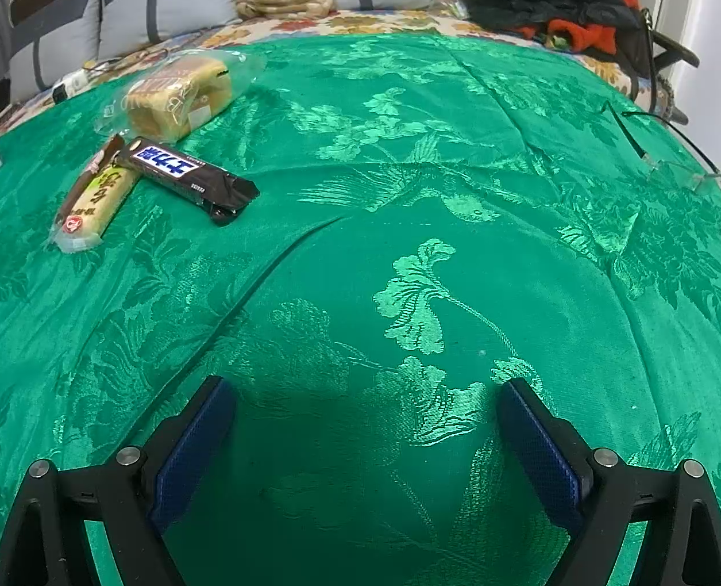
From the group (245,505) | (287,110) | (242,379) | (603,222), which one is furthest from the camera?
(287,110)

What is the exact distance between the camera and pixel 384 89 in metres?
0.260

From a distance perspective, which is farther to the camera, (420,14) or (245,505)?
(420,14)

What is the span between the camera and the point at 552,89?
0.940ft

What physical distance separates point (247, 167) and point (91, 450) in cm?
17.0

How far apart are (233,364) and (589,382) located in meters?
0.135

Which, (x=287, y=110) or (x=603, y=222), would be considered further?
(x=287, y=110)

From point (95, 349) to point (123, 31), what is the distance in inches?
51.38

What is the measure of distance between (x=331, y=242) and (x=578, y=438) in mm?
123

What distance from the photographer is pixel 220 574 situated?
7.8 cm

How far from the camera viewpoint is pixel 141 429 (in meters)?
0.104

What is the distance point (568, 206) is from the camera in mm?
171

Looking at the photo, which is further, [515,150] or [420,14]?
[420,14]

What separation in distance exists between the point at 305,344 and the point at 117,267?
112 millimetres

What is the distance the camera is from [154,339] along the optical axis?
128 mm

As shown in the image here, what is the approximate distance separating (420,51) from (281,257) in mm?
338

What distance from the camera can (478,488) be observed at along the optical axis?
9.5 cm

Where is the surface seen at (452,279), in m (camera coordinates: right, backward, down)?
(0.038, -0.142, -0.005)

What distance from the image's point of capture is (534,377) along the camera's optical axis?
0.381 feet

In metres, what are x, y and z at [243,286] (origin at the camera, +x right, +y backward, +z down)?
(-0.049, -0.142, -0.003)

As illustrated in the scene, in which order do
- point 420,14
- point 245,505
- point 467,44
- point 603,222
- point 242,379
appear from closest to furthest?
point 245,505, point 242,379, point 603,222, point 467,44, point 420,14

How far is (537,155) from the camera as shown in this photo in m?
0.202

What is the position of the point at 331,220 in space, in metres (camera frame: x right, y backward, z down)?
(-0.014, -0.164, -0.034)
